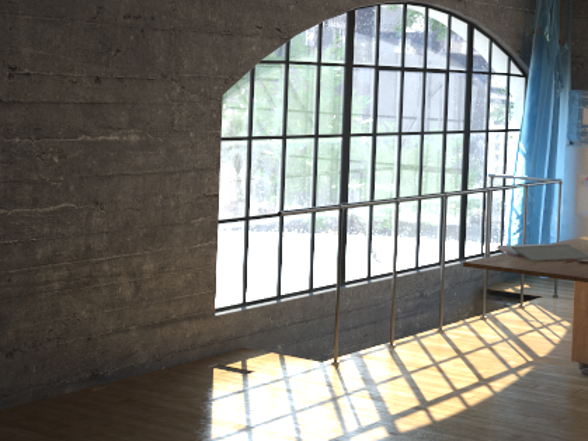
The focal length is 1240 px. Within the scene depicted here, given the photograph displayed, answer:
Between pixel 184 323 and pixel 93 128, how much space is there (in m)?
1.22

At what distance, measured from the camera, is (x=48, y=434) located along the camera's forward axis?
521 centimetres

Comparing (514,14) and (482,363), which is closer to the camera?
(482,363)

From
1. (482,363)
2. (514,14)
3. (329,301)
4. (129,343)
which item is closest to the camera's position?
(129,343)

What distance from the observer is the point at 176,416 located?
552cm

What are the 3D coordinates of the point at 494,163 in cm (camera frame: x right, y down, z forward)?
(610, -172, 3728)

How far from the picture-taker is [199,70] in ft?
20.9

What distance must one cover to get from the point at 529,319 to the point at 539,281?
156 centimetres

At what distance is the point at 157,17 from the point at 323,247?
16719 millimetres

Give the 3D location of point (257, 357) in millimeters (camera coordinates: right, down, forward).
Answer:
(-187, 719, 6670)

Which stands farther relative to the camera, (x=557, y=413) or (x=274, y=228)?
(x=274, y=228)

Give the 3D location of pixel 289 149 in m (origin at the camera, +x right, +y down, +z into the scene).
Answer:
(-0.10, -1.85, 32.35)

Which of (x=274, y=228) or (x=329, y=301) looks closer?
(x=329, y=301)

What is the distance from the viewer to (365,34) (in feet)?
126

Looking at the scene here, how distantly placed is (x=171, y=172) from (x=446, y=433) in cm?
196

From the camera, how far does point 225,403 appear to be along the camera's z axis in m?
5.73

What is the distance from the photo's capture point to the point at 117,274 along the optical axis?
6.05m

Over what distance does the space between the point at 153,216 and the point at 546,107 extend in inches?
160

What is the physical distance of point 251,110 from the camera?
22.4 feet

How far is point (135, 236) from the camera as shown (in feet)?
20.1

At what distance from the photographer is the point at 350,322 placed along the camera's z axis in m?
7.72

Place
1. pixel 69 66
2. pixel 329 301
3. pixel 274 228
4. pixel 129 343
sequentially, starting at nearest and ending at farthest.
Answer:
1. pixel 69 66
2. pixel 129 343
3. pixel 329 301
4. pixel 274 228

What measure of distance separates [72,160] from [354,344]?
2679 mm
